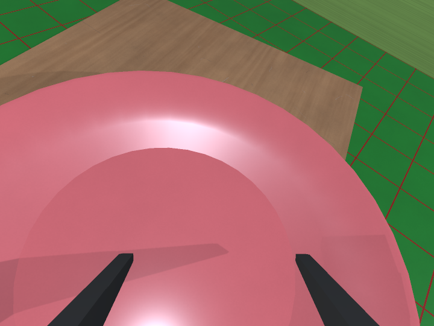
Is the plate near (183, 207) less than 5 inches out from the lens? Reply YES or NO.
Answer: NO.
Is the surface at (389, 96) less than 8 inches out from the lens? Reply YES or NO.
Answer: NO.
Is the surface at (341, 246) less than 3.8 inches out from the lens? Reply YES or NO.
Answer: NO.
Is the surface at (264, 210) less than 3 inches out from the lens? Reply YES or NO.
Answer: NO.
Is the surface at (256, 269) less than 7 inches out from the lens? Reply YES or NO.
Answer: YES.
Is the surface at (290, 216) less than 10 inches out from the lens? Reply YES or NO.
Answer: YES.
